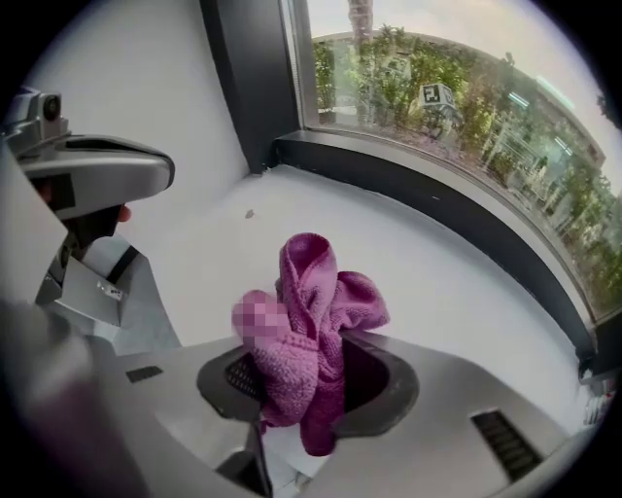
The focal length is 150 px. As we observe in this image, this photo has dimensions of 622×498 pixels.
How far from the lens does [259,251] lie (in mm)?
161

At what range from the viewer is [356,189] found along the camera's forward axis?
0.201 meters

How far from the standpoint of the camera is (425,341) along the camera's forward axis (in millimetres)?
95

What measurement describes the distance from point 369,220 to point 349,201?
0.040 m

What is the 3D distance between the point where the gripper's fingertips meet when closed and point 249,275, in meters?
0.075

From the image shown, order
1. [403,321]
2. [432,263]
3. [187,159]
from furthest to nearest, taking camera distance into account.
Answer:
[187,159] → [432,263] → [403,321]

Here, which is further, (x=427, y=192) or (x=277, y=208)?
(x=277, y=208)

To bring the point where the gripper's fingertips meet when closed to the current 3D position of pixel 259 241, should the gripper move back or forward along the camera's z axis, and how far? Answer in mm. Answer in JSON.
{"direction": "forward", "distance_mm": 62}

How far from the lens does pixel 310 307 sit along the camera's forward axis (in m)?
0.084

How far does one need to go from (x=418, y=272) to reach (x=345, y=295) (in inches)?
3.43

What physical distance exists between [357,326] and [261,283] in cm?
9.5

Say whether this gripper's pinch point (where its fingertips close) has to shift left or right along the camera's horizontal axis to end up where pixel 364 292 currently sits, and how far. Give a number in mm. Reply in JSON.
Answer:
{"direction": "right", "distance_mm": 48}

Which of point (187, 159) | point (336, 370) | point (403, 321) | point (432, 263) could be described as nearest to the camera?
point (336, 370)

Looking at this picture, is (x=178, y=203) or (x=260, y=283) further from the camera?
(x=178, y=203)

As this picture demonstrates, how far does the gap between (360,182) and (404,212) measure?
0.248 feet

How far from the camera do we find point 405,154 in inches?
6.32

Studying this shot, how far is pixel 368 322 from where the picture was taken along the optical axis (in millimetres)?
98

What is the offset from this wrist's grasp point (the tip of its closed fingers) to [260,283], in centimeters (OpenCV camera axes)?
(-4.3, -2.3, 3.3)

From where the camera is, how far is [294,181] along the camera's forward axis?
228 millimetres

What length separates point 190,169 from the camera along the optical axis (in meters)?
0.178

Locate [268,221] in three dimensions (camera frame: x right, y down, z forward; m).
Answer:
(-0.055, -0.041, 0.185)

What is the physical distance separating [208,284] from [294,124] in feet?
1.033

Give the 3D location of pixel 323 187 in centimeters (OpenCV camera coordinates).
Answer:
(1.9, -10.0, 21.1)

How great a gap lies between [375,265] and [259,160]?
25.2 cm

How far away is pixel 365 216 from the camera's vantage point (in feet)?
0.566

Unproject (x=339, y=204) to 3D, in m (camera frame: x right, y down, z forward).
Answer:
(0.038, -0.064, 0.188)
